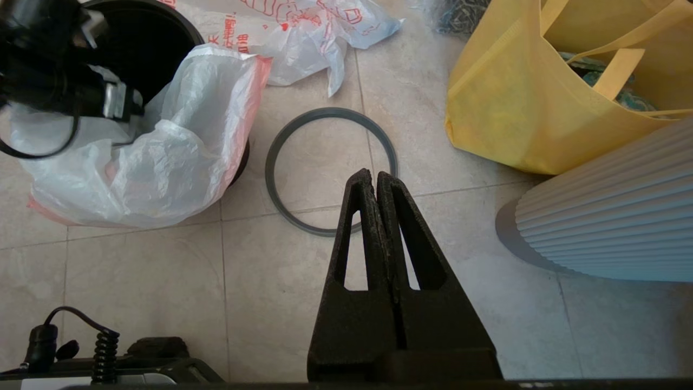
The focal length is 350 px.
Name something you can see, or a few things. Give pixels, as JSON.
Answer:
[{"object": "grey hoop", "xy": [330, 170]}]

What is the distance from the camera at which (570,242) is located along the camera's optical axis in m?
0.452

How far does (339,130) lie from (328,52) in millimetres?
148

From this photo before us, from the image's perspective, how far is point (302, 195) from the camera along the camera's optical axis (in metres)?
0.679

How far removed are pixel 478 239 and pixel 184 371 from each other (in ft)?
1.703

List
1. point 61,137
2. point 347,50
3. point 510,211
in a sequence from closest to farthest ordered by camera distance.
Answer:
point 61,137, point 510,211, point 347,50

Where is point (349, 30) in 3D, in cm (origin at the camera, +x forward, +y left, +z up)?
(67.4, -0.4, 32.8)

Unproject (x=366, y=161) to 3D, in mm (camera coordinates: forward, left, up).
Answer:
(688, -38, 71)

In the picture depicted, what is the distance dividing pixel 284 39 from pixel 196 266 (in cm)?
46.4

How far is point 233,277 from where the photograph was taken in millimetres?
650

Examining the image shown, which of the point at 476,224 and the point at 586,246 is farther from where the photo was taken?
the point at 476,224

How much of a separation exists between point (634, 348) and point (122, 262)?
95.7 cm

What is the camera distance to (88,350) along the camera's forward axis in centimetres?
62.6

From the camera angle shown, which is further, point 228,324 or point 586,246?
point 228,324

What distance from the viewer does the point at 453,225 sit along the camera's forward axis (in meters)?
0.658

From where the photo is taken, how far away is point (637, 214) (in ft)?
1.044

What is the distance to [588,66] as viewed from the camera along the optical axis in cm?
45.9

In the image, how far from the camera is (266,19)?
660 mm
